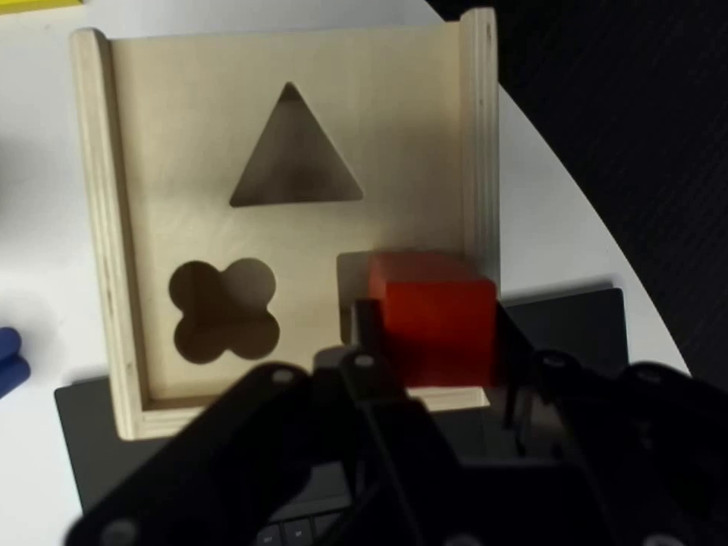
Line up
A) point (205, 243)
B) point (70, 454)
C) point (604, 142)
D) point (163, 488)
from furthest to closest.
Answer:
1. point (604, 142)
2. point (70, 454)
3. point (205, 243)
4. point (163, 488)

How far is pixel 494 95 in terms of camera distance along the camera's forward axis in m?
0.195

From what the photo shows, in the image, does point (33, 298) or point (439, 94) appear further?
point (33, 298)

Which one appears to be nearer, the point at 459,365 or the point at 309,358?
the point at 459,365

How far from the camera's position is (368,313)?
0.507 ft

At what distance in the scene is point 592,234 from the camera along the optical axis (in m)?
0.350

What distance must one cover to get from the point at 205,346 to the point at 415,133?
0.359ft

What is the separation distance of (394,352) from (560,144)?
118.1 centimetres

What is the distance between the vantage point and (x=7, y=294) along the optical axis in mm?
309

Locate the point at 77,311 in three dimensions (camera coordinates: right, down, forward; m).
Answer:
(-0.168, 0.023, 0.316)

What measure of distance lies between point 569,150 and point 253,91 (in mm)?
1153

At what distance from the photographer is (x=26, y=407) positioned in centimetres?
32.0

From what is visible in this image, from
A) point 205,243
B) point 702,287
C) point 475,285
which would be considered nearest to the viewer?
point 475,285

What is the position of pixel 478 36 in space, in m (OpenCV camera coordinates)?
(0.038, -0.079, 0.190)

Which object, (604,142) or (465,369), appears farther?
(604,142)

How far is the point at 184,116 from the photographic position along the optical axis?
18.7 cm

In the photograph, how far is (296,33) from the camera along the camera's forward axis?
189mm

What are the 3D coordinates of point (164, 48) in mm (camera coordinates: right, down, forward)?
(-67, -75, 182)

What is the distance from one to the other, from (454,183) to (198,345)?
0.366ft

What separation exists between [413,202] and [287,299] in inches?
2.29

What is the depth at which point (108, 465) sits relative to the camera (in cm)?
32.7

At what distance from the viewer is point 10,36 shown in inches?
11.36

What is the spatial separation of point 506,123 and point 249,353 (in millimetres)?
216
